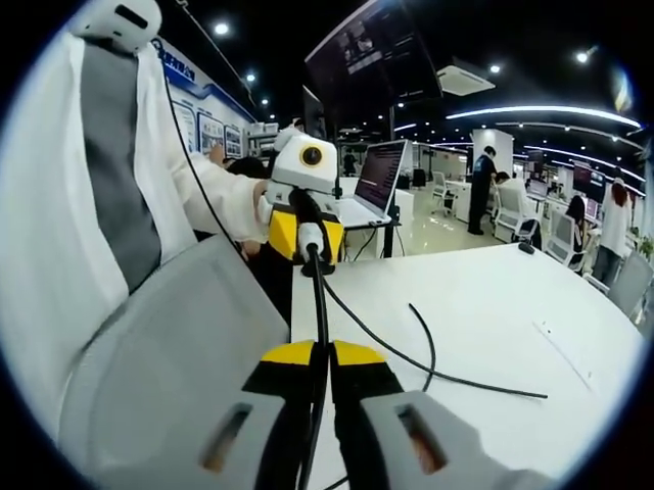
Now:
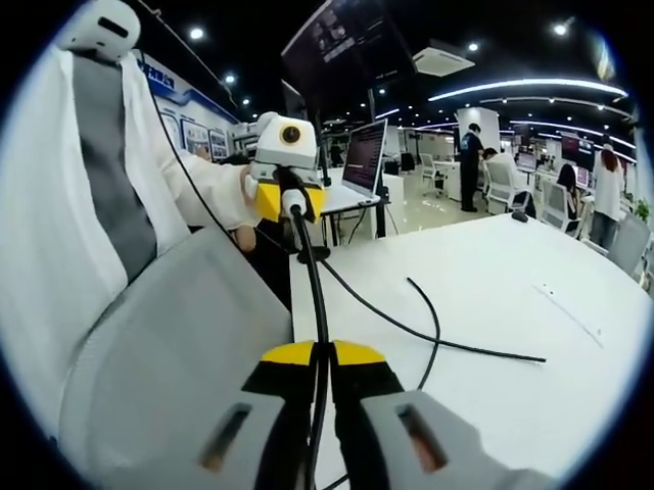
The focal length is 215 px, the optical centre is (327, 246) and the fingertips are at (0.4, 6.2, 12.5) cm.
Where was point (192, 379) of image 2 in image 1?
[191, 388]
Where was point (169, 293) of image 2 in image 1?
[171, 304]
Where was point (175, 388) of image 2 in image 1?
[174, 397]
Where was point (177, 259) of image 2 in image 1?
[181, 268]
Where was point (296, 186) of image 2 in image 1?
[314, 218]
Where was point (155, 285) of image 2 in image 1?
[158, 294]
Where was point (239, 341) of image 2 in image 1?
[238, 353]
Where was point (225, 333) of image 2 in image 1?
[225, 345]
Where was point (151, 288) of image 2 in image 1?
[154, 297]
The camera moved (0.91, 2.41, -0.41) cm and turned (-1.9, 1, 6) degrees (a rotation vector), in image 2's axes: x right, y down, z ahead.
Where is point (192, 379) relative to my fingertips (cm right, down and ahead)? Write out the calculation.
In image 1: (191, 388)
Lens distortion: too large to triangulate
Depth ≈ 16.6 cm
Right of the camera ≈ -14.6 cm
Down from the camera ≈ 14.4 cm
From the fingertips = (right, down, depth) − fingertips = (-14.6, 14.4, 16.6) − (0.4, 6.2, 12.5) = (-15.0, 8.2, 4.1) cm
Between the fingers? no
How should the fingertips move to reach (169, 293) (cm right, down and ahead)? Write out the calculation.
In image 1: (171, 304)
Lens distortion: too large to triangulate
Depth ≈ 19.9 cm
Right of the camera ≈ -18.6 cm
Down from the camera ≈ 5.6 cm
From the fingertips = (right, down, depth) − fingertips = (-18.6, 5.6, 19.9) − (0.4, 6.2, 12.5) = (-19.0, -0.6, 7.4) cm
Between the fingers? no
